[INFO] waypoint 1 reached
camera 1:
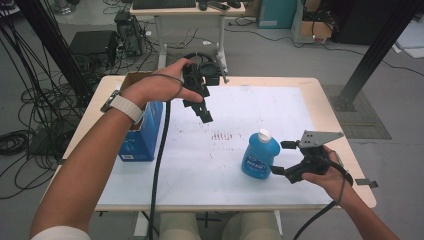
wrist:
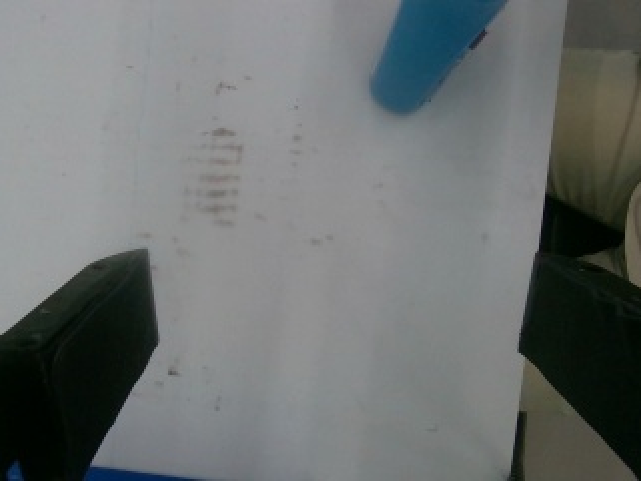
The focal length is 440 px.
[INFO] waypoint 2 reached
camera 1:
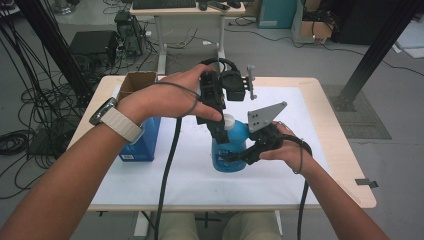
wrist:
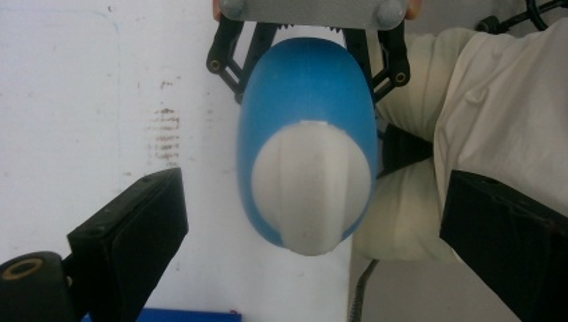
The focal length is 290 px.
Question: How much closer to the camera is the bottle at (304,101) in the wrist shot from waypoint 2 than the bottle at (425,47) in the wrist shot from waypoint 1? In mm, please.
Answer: 126 millimetres.

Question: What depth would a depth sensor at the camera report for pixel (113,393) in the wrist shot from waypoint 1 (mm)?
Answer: 75 millimetres.

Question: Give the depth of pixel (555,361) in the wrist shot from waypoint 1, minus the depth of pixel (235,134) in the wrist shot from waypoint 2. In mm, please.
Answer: -282 millimetres.

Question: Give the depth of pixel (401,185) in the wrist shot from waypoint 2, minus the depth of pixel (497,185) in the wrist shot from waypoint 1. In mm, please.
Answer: 187 millimetres.

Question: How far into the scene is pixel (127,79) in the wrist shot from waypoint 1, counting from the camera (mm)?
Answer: 315 millimetres.

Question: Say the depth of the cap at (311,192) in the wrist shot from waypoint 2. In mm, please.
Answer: 90 millimetres.

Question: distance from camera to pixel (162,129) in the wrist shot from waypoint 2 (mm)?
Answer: 368 millimetres.

